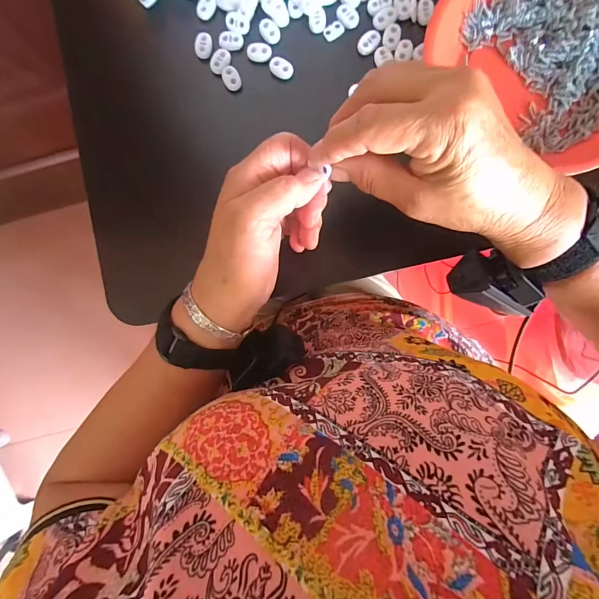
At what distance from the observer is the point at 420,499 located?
15.5 cm

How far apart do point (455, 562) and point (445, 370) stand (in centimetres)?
9.8

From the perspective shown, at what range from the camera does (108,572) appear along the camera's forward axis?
6.77 inches

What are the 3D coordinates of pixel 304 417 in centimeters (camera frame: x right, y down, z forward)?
(0.3, 6.8, 19.5)

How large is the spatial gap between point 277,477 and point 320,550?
37 millimetres

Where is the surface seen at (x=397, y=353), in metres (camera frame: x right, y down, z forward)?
(0.067, 0.037, 0.232)

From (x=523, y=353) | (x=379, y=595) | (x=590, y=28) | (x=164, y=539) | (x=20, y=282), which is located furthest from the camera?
(x=20, y=282)

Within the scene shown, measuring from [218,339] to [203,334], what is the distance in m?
0.01

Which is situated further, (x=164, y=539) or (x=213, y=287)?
(x=213, y=287)

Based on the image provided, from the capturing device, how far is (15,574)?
19.4 cm

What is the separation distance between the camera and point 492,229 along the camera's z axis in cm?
19.9

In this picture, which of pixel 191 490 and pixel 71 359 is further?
pixel 71 359

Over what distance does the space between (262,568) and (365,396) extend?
0.10 metres

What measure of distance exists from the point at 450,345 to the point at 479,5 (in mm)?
308

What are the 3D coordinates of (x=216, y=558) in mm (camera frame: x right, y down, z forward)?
(-37, 115, 150)

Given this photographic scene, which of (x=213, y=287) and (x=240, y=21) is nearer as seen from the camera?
(x=213, y=287)

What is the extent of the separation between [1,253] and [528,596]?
1711 millimetres

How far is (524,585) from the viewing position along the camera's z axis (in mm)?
128

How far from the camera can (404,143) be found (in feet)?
0.55

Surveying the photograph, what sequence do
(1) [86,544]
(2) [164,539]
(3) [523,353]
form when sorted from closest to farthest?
1. (2) [164,539]
2. (1) [86,544]
3. (3) [523,353]

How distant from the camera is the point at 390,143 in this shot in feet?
0.56

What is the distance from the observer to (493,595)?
0.406ft

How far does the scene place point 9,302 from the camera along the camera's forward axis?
4.278 ft
